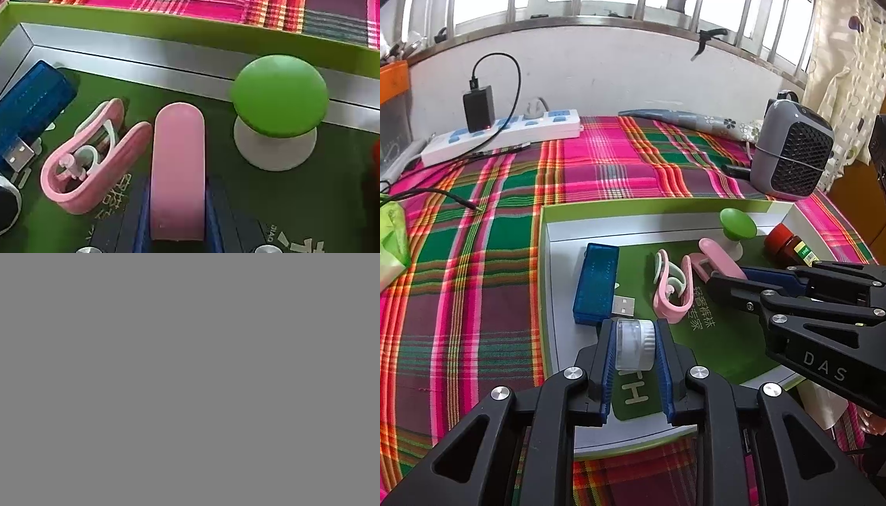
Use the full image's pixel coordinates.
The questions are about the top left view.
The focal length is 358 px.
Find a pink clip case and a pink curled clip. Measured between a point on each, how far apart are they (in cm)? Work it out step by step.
Pink clip case: at (178, 171), depth: about 11.4 cm
Pink curled clip: at (98, 169), depth: about 12.5 cm
Gap in the image plane: about 2.9 cm
Depth gap = 12.5 - 11.4 = 1.1 cm
Total distance = sqrt(gap in the image plane^2 + depth gap^2) = sqrt(2.9^2 + 1.1^2) = 3.1 cm
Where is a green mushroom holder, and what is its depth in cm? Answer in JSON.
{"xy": [278, 102], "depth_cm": 11.4}
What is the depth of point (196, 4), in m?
0.197
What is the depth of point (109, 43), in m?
0.167
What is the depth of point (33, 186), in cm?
14.5
